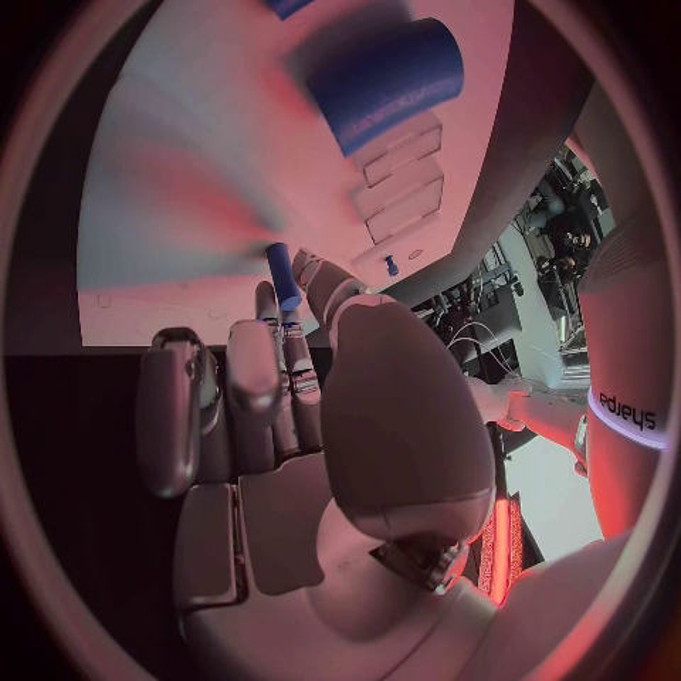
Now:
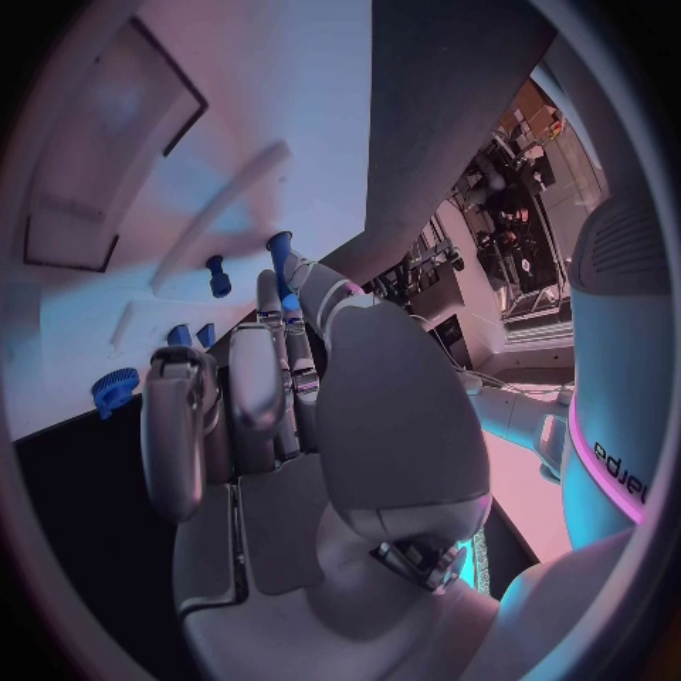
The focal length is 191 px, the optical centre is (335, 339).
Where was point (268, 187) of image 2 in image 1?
[424, 228]
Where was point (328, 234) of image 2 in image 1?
[431, 253]
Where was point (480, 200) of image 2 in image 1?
[540, 223]
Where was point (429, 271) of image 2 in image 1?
[488, 293]
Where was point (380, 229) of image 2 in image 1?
[458, 252]
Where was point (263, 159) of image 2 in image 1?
[427, 216]
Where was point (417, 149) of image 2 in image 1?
[487, 207]
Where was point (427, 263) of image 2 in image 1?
[487, 284]
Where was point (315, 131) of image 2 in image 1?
[447, 206]
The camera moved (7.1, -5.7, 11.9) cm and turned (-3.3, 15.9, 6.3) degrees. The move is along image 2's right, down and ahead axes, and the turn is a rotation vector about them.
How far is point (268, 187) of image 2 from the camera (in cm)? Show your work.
Match in image 1: (424, 228)
Lens distortion: too large to triangulate
Depth by eye ~ 8.8 cm
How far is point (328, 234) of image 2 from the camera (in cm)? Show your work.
Match in image 1: (431, 253)
Lens distortion: too large to triangulate
Depth by eye ~ 19.1 cm
